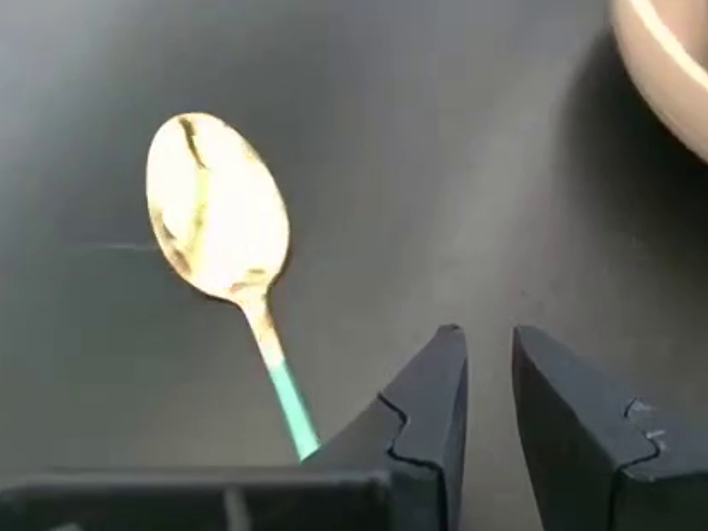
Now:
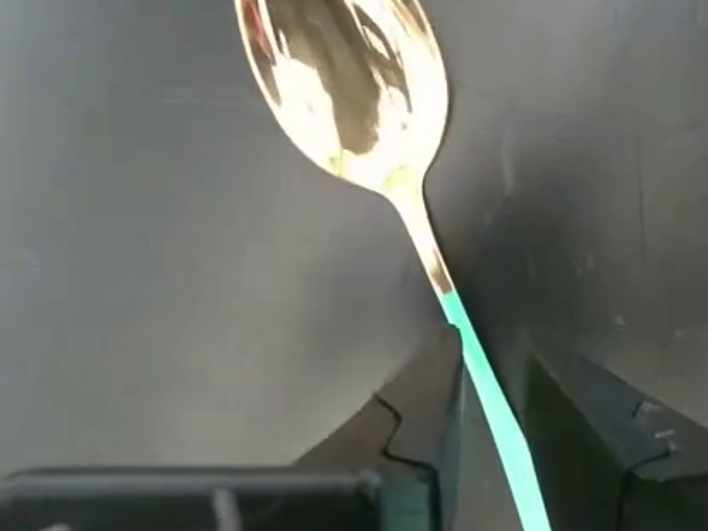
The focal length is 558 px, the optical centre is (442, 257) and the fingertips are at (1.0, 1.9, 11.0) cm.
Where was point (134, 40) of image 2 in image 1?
[53, 214]
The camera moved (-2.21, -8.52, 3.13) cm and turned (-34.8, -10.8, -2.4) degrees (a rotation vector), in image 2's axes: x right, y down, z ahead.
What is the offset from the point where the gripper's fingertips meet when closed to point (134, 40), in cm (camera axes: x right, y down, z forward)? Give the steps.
Match in image 1: (53, 214)
Lens distortion: small
Corrected for the turn = (53, 214) rotated by (34.8, 10.8, 2.4) degrees = (125, -185)
Shift in y = -185 - 40 = -225 px
Pixels from centre = -185 - 257 = -442 px
Depth = (focal length × move down - pixels from centre × move ahead) / shift = (558 × (-8.52) - (-442) × 3.13) / (-225) = (-4754.16 - (-1383.46)) / (-225) = -3370.7 / (-225) = 15.0 cm
Right of the camera = (x - centre x) × depth / focal length = (134 - 442) × 15.0 / 558 = -8.3 cm
Down from the camera = (y - centre y) × depth / focal length = (40 - 257) × 15.0 / 558 = -5.8 cm
Offset = (right, down, depth) - fingertips = (-8.3, -5.8, 15.0) - (1.0, 1.9, 11.0) = (-9.3, -7.7, 4.0) cm
Between the fingers? no
